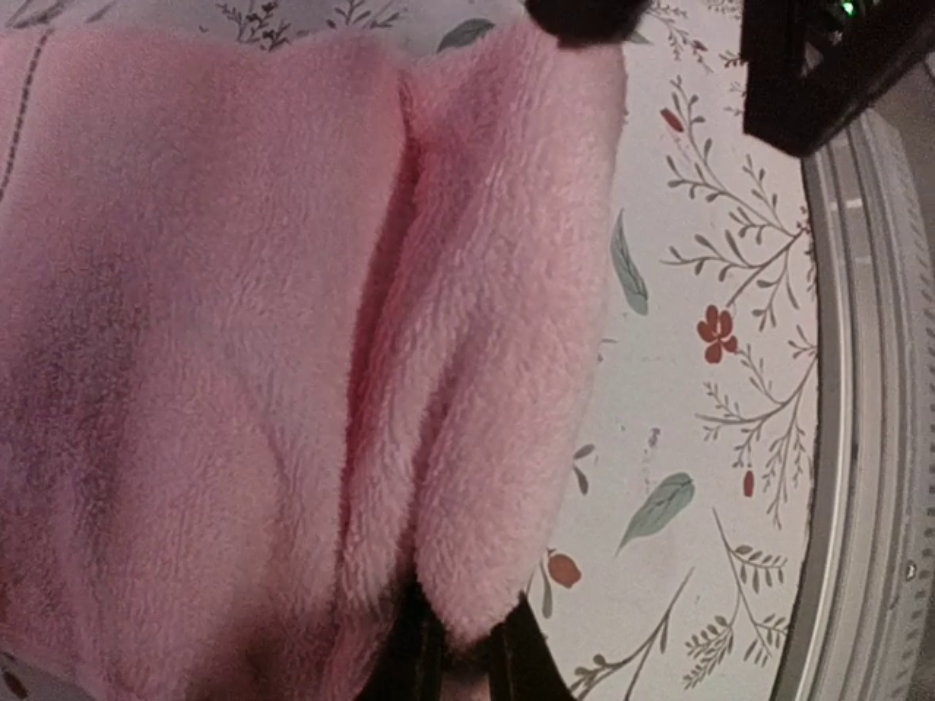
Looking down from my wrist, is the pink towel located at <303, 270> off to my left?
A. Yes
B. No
A.
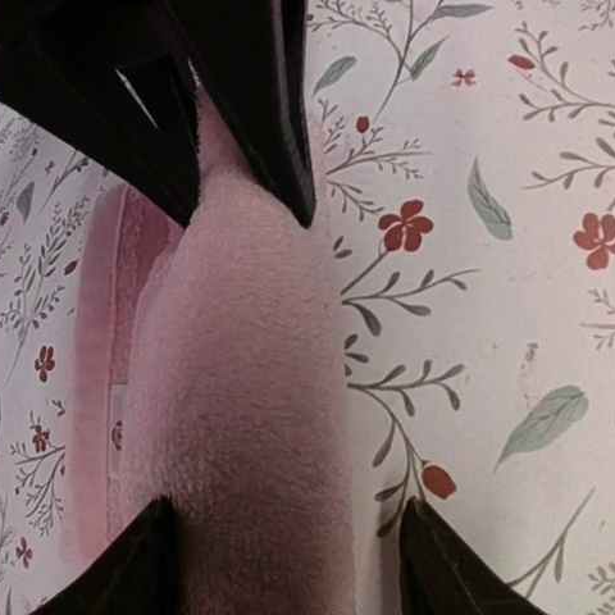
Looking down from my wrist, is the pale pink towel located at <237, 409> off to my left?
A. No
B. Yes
B.
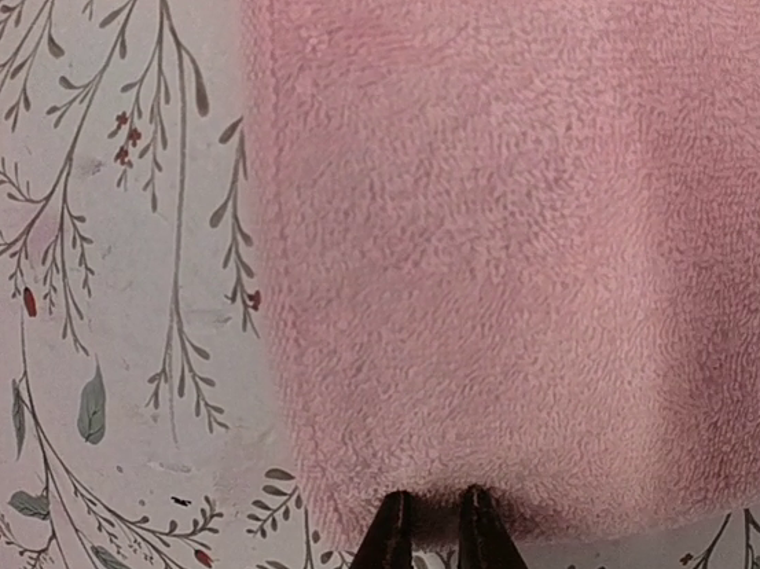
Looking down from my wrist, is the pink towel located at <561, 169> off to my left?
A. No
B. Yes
A.
